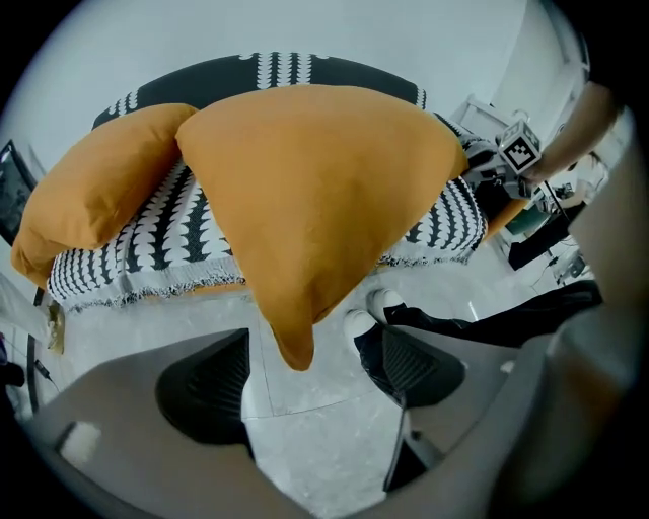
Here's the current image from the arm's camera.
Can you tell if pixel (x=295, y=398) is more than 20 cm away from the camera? Yes.
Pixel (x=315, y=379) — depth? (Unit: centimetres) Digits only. 41.1
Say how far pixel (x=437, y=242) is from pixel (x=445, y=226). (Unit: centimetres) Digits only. 4.6
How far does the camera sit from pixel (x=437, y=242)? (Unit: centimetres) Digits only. 28.5
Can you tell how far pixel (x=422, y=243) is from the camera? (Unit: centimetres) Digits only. 27.3
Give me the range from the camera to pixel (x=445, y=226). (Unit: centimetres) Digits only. 28.6
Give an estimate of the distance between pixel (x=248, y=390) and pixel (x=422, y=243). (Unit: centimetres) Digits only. 63.7
